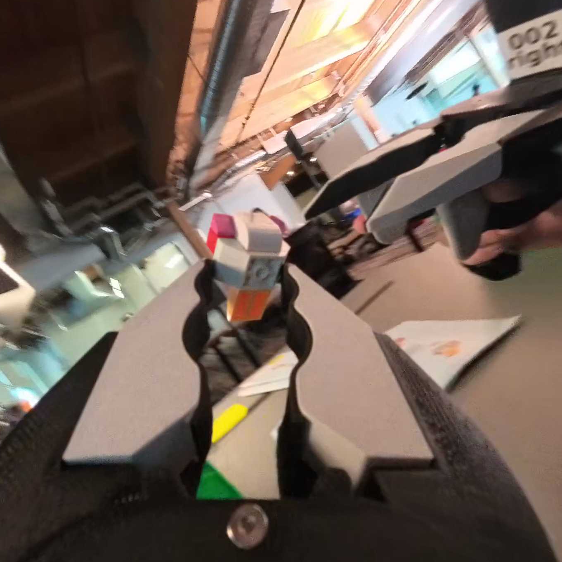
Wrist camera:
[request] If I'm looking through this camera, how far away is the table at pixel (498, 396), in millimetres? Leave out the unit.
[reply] 265
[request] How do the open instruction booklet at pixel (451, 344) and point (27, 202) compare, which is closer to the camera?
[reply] open instruction booklet at pixel (451, 344)
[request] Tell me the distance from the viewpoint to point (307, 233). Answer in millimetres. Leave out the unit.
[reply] 2361
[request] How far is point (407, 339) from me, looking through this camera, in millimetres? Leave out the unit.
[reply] 420
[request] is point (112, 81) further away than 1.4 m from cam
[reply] yes
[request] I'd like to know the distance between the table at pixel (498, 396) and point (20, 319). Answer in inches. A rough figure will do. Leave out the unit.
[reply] 29
